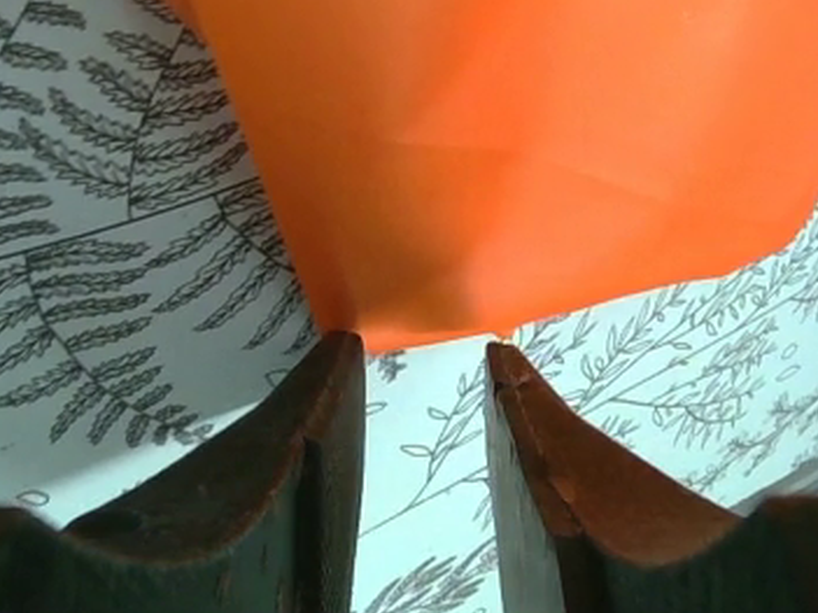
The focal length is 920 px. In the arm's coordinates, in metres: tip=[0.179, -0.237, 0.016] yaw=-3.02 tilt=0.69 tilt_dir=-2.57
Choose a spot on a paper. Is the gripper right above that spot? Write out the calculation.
Paper: at (562, 29)
Spot straight below the gripper: (411, 346)
Gap right in the image ≈ 0.025 m
Gap up in the image ≈ 0.049 m
Image right, in the arm's axes = (cos(yaw), sin(yaw)) = (cos(-3.02), sin(-3.02)) = (-0.993, -0.121)
Image up, in the arm's axes = (-sin(yaw), cos(yaw)) = (0.121, -0.993)
Move = gap right × image right + gap up × image up = 0.025 × (-0.993, -0.121) + 0.049 × (0.121, -0.993) = (-0.019, -0.052) m
Target = tip + move = (0.179, -0.237) + (-0.019, -0.052) = (0.160, -0.289) m
Length of the move = √((-0.019)² + (-0.052)²) = 0.055 m
Lined up (within 0.02 m)? 0.055 ≥ 0.02, so no
